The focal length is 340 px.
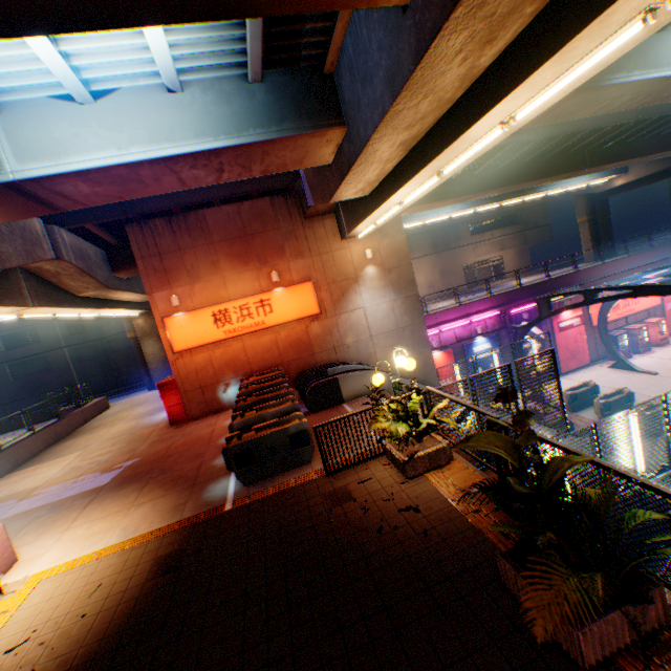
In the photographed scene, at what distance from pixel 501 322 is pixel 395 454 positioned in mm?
19734

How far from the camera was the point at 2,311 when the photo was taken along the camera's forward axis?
11867 millimetres

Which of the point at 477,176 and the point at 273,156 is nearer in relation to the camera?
the point at 273,156

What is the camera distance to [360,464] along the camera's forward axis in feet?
24.8

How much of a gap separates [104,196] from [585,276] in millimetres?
29156

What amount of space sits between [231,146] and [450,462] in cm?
835

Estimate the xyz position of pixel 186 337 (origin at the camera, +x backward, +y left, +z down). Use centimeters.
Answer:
(-1462, 651, 7)

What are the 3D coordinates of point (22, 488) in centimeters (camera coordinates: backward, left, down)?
(-1198, 1117, 545)

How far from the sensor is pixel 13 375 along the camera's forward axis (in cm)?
3453

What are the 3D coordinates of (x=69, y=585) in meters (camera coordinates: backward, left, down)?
(-6.06, 4.80, 4.52)

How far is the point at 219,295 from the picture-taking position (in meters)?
15.0

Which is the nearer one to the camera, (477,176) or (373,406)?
(373,406)

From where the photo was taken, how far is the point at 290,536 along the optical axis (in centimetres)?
583

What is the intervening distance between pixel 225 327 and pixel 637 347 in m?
29.0

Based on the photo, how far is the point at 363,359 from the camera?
16703 millimetres

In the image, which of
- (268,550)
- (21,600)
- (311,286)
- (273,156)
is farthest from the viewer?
(311,286)

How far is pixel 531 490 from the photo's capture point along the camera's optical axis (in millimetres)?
3229

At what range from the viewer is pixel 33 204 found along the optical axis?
26.0ft

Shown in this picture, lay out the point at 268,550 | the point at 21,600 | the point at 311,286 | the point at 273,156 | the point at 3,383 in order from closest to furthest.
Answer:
the point at 268,550 → the point at 21,600 → the point at 273,156 → the point at 311,286 → the point at 3,383

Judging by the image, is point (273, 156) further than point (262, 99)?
Yes

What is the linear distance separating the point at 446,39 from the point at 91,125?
7016mm

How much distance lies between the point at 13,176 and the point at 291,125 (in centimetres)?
584

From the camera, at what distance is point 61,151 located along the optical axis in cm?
689
